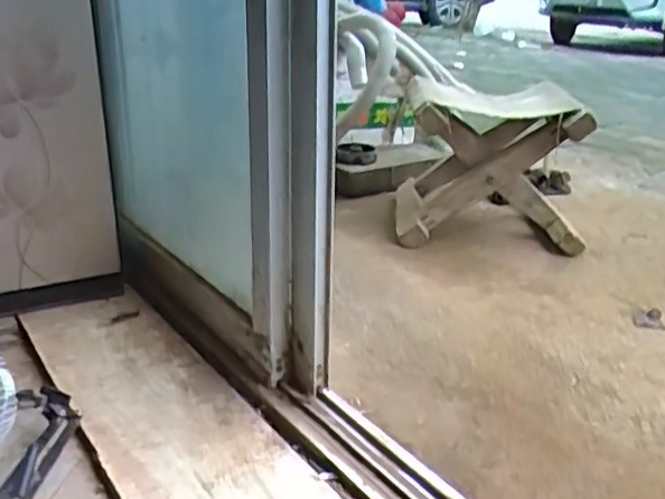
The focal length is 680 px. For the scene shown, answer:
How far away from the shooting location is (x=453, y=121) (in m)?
1.012

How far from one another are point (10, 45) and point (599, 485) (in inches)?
31.24

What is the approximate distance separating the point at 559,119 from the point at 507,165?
102 mm

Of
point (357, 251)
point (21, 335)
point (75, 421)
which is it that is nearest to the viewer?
point (75, 421)

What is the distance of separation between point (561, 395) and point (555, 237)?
0.428 meters

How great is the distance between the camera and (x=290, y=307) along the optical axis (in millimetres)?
802

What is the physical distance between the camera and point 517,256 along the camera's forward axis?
43.07 inches

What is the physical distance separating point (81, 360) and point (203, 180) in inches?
21.03

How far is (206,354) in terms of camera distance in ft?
2.961

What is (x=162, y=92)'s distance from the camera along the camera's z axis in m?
1.088

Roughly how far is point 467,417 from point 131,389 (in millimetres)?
403

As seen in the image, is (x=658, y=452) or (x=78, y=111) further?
(x=78, y=111)

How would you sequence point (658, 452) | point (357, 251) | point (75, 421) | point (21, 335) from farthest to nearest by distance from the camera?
point (357, 251)
point (21, 335)
point (75, 421)
point (658, 452)

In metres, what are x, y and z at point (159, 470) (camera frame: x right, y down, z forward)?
(-0.180, 0.230, 0.710)

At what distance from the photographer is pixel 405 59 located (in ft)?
4.014

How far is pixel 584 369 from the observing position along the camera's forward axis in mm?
782

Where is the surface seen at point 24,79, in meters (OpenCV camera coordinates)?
(-0.384, -0.211, 0.851)

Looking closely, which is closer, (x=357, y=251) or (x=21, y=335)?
(x=21, y=335)

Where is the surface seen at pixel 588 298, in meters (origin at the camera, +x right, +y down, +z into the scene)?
(0.361, 0.069, 0.964)

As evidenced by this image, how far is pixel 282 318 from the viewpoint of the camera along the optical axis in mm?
803

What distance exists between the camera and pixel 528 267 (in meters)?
1.051

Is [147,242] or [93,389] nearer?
[93,389]

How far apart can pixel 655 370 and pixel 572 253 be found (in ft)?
1.061
